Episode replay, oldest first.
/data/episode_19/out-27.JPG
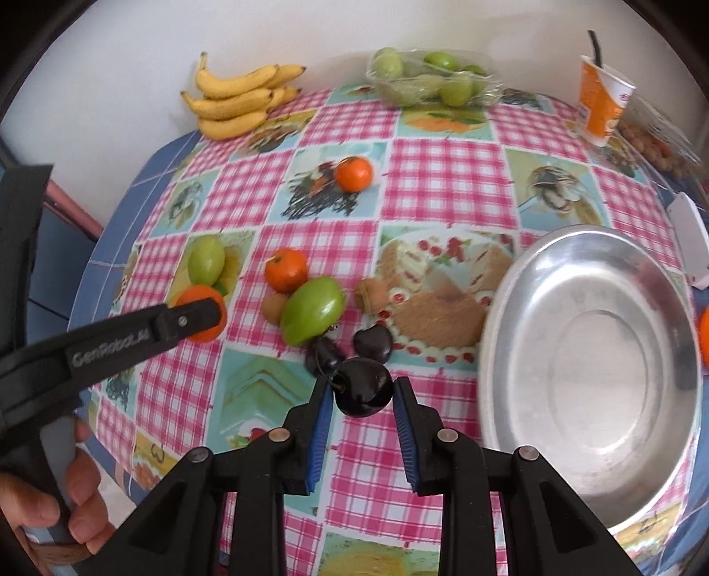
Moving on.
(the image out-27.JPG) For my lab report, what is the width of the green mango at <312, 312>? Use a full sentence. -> From the image, the width of the green mango at <312, 312> is estimated at 0.035 meters.
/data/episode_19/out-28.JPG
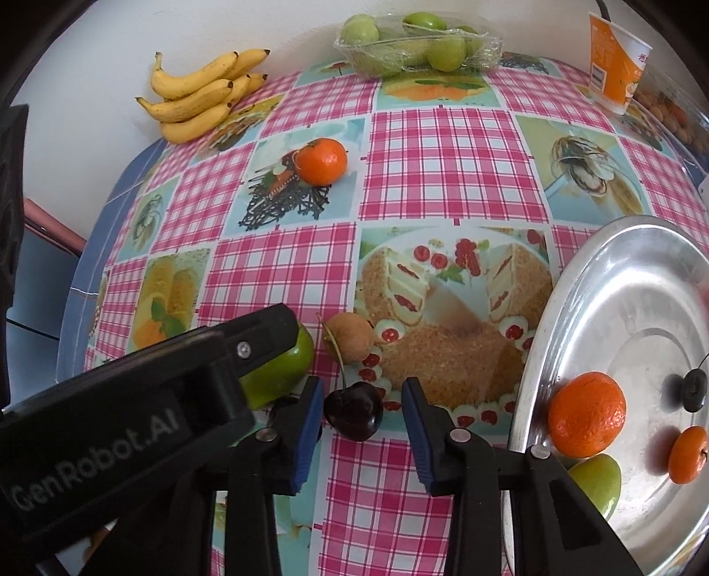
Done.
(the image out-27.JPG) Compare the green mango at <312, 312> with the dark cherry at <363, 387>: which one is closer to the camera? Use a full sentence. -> Of the green mango at <312, 312> and the dark cherry at <363, 387>, the one in front from the camera's view is the dark cherry.
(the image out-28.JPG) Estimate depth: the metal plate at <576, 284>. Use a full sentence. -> The range from the camera to the metal plate at <576, 284> is 0.091 meters.
